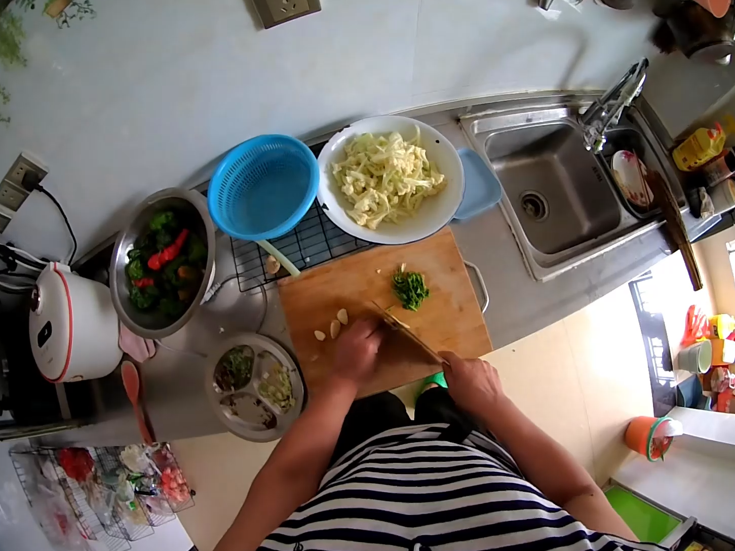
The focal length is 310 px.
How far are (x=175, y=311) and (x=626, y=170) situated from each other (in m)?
1.323

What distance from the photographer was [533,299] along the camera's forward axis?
0.577m

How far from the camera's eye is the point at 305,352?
0.561 m

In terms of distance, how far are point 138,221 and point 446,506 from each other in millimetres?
677

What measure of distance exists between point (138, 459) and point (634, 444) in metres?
2.387

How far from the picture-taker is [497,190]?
24.65 inches

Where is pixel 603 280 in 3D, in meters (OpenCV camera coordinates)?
(0.548, 0.012, 0.576)

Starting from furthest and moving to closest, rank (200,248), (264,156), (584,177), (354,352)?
(584,177) → (264,156) → (200,248) → (354,352)

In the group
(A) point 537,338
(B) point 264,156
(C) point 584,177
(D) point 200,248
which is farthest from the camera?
(A) point 537,338

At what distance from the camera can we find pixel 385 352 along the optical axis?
542 millimetres

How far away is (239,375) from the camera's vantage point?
0.569 meters

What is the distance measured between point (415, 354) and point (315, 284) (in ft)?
0.732

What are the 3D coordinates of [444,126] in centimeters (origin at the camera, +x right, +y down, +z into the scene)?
(18.2, -35.8, 67.3)

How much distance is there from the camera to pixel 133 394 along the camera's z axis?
1.832 feet

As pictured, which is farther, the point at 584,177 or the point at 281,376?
the point at 584,177

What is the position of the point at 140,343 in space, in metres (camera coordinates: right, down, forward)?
(-0.538, 0.159, 0.581)

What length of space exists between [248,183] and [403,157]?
0.322 meters

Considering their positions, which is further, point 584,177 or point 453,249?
point 584,177

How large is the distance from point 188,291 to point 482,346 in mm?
563

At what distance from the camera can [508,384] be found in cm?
127.2

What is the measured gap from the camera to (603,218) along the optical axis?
2.428 feet

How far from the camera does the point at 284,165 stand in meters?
0.625

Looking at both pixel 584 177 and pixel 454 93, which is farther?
pixel 584 177
